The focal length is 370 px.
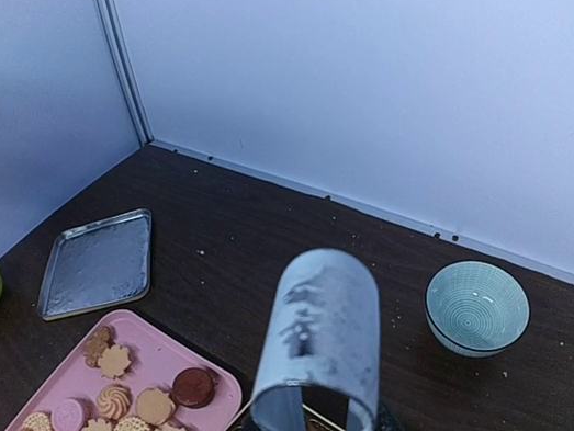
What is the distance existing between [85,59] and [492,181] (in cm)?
76.5

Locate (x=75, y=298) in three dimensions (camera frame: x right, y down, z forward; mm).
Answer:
(-304, 117, 466)

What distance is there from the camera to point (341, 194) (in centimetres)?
58.1

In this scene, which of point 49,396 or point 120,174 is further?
point 120,174

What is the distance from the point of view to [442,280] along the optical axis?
362 mm

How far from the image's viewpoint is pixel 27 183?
0.628m

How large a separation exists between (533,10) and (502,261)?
1.038ft

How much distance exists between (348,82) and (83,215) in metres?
0.508

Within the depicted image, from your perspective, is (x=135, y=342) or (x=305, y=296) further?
(x=135, y=342)

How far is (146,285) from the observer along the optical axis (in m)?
0.469

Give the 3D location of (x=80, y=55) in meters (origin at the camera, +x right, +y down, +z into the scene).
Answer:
(-0.426, -0.323, 0.635)

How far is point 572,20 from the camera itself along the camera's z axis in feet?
0.824

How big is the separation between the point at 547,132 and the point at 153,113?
0.741 m

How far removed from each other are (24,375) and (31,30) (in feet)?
1.927

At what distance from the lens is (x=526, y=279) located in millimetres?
403

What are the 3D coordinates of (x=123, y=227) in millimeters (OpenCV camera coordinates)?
(-268, 19, 571)

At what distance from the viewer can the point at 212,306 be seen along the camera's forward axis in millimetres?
439

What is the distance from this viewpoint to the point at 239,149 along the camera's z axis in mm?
664

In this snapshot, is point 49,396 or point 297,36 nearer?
point 49,396

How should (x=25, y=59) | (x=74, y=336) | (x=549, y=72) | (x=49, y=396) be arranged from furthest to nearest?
(x=25, y=59)
(x=74, y=336)
(x=49, y=396)
(x=549, y=72)

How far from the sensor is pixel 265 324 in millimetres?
412

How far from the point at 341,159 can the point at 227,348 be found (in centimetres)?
31.0

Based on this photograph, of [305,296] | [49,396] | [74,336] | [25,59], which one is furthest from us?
[25,59]
